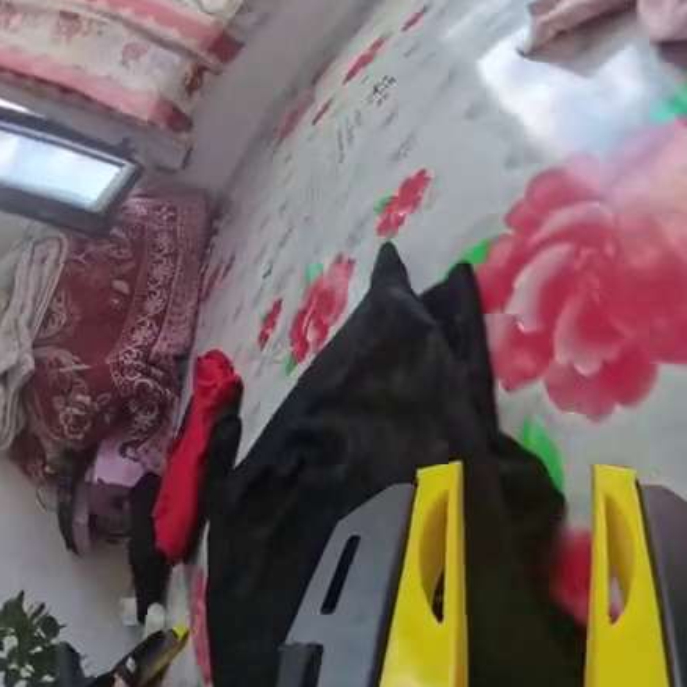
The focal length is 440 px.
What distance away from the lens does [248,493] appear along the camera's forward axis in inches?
20.42

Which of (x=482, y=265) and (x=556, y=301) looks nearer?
(x=556, y=301)

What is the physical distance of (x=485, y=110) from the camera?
0.415m

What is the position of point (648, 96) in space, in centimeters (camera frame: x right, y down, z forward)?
(18.3, -18.8, 24.0)

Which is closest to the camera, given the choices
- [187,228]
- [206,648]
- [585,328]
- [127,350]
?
[585,328]

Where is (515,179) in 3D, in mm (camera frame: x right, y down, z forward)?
(122, -133, 324)

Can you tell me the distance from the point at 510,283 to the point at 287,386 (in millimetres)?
344

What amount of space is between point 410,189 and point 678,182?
303mm

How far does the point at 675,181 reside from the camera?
7.79 inches

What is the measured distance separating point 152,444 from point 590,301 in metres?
1.256

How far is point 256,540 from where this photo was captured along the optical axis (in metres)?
0.476

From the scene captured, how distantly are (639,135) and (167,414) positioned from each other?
128.6 cm

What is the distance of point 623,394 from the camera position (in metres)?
0.180

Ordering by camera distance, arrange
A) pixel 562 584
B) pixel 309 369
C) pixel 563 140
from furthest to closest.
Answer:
1. pixel 309 369
2. pixel 563 140
3. pixel 562 584

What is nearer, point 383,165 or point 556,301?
point 556,301

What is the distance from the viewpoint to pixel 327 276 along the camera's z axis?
1.884 feet

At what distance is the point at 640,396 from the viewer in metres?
0.172

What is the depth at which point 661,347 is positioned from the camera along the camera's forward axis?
0.171 m

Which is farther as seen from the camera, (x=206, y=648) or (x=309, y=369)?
(x=206, y=648)

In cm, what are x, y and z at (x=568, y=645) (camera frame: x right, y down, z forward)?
(9.8, 13.8, 15.0)

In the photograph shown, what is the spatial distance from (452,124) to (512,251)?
0.794 feet

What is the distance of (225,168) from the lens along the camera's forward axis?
1796 millimetres

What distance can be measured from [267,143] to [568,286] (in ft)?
4.936
